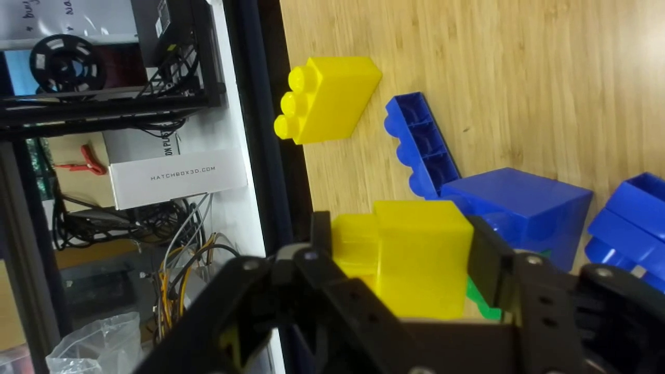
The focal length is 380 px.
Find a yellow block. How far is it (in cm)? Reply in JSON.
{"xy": [333, 83], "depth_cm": 39.1}
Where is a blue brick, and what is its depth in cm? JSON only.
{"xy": [423, 154], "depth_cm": 35.2}
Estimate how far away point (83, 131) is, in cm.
91.9
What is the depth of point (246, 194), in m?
0.734
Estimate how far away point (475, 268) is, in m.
0.154
